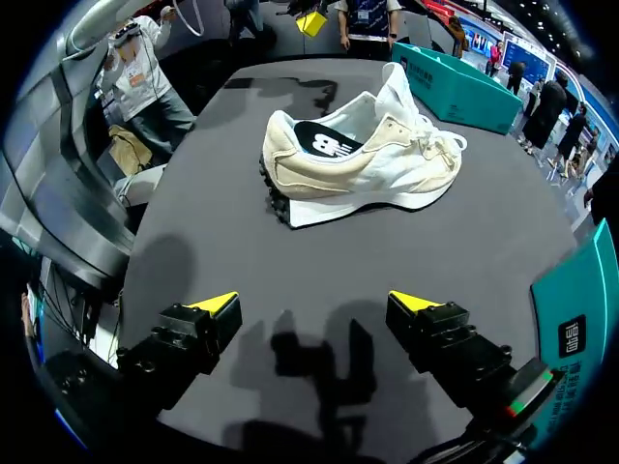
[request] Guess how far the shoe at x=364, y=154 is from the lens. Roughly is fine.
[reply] I'd estimate 7 in.
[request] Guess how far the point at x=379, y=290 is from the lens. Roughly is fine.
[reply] I'd estimate 8 in.
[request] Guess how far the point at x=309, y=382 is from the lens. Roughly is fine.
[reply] I'd estimate 6 in.
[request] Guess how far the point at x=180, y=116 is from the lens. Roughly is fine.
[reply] I'd estimate 37 in.
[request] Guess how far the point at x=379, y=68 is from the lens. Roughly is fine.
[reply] I'd estimate 25 in.
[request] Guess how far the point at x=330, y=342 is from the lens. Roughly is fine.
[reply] I'd estimate 7 in.
